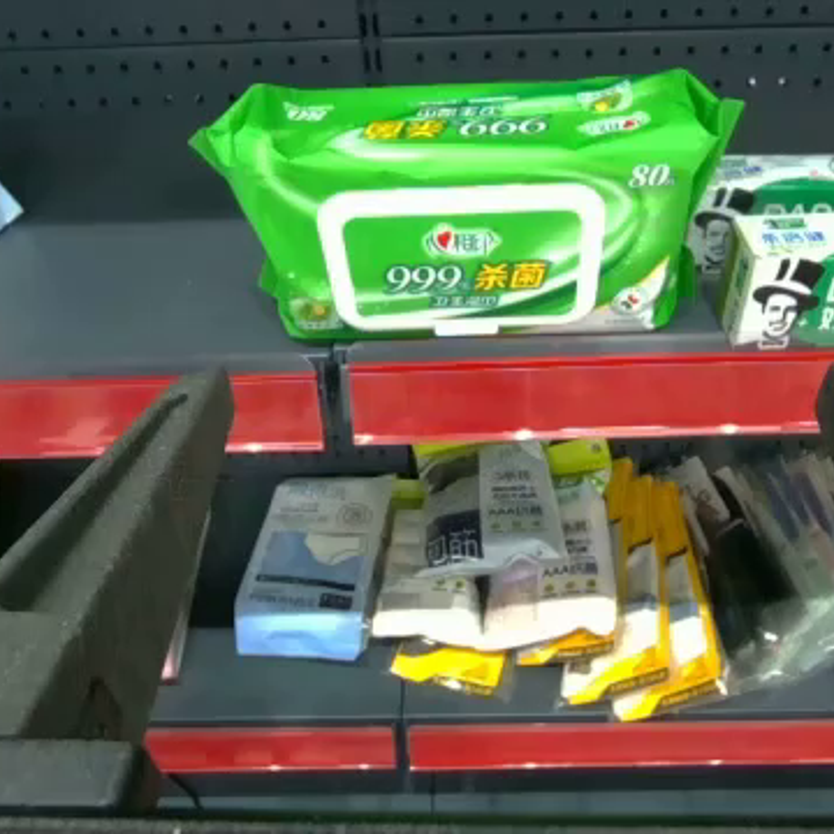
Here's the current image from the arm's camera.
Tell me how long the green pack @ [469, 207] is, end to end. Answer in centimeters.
18.5 centimeters
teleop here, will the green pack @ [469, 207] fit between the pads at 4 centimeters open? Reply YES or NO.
NO
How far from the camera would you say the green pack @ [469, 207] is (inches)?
12.3 inches
